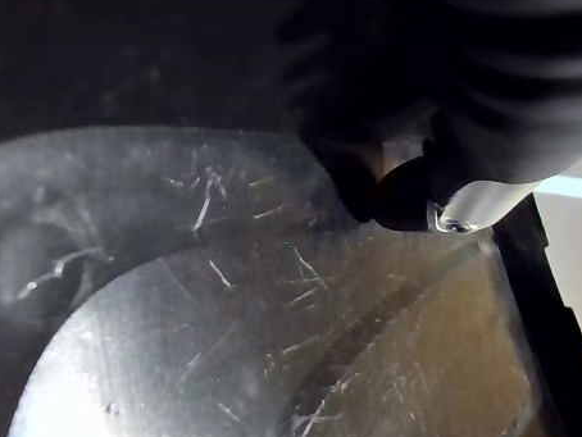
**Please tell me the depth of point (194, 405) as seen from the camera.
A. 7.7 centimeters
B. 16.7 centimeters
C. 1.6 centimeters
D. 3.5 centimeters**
A

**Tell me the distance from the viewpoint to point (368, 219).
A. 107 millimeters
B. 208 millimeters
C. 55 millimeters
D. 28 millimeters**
A

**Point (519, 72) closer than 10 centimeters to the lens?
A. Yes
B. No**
A

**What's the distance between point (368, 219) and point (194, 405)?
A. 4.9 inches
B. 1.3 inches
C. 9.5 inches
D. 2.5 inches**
D

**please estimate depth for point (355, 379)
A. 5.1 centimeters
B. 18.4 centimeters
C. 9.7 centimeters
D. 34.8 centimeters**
C

